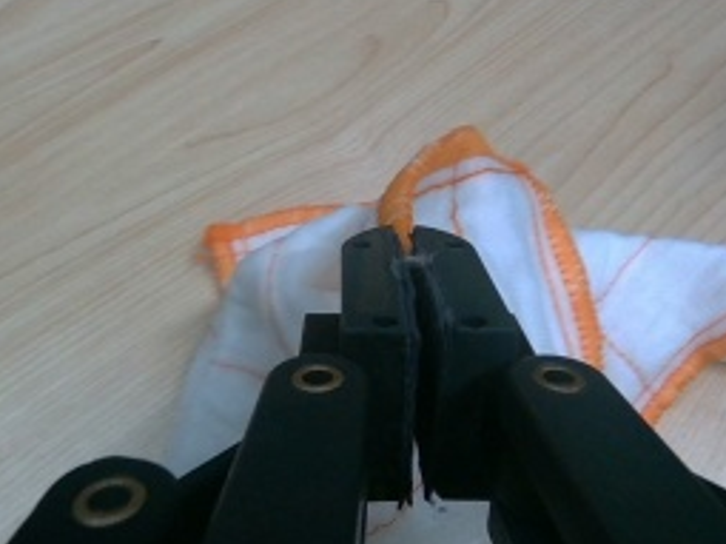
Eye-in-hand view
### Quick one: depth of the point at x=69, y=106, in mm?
244mm

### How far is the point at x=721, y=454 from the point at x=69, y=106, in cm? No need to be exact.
26cm

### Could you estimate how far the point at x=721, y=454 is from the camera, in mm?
192mm

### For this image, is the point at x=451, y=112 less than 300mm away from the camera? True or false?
true

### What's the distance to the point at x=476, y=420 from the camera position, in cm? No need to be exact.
8cm

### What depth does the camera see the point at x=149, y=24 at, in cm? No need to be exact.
27cm

